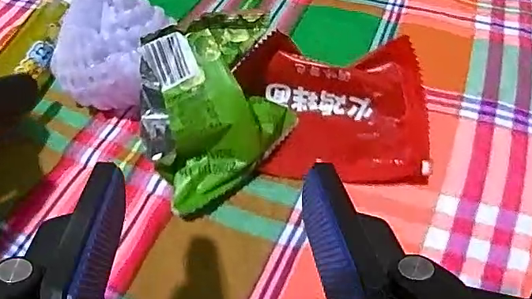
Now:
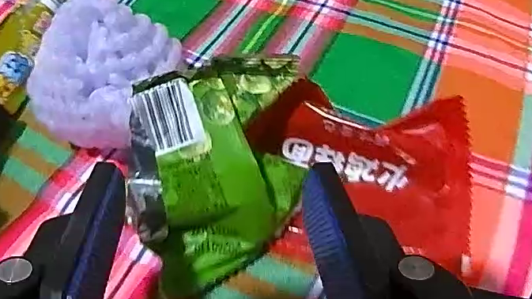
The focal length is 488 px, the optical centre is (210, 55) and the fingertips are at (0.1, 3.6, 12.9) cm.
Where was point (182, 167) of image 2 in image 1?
[183, 98]
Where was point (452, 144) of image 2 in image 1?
[407, 76]
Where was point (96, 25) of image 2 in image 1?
[106, 5]
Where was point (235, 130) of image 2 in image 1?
[222, 66]
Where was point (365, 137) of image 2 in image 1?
[331, 74]
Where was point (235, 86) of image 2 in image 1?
[220, 37]
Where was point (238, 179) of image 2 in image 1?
[228, 102]
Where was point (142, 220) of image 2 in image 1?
[155, 148]
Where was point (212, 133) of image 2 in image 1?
[204, 68]
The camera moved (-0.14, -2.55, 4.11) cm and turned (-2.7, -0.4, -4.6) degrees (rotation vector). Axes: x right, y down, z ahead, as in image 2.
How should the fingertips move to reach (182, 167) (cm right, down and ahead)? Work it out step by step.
In image 1: (183, 98)
Lens distortion: small
Corrected for the turn = (183, 98) rotated by (2.7, 0.4, 4.6) degrees = (184, 73)
Disparity in y = 73 - 167 = -94 px
Pixels from centre = 73 - 55 = 18 px
Depth = (focal length · move down - pixels from centre · move ahead) / disparity = (488 · (-2.55) - 18 · 4.11) / (-94) = (-1244.4 - 73.98) / (-94) = -1318.38 / (-94) = 14.0 cm
Right of the camera = (x - centre x) · depth / focal length = (182 - 210) · 14.0 / 488 = -0.8 cm
Down from the camera = (y - centre y) · depth / focal length = (167 - 55) · 14.0 / 488 = 3.2 cm
Offset = (right, down, depth) - fingertips = (-0.8, 3.2, 14.0) - (0.1, 3.6, 12.9) = (-0.9, -0.4, 1.1) cm
Would closing now pinch that exact spot? maybe
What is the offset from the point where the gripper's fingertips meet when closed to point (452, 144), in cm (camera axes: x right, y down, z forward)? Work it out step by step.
In image 1: (407, 76)
Lens distortion: too large to triangulate
Estimated depth ≈ 15.8 cm
Right of the camera ≈ 8.7 cm
Down from the camera ≈ 3.2 cm
Offset = (right, down, depth) - fingertips = (8.7, 3.2, 15.8) - (0.1, 3.6, 12.9) = (8.6, -0.4, 2.9) cm
Would closing now pinch that exact spot? no
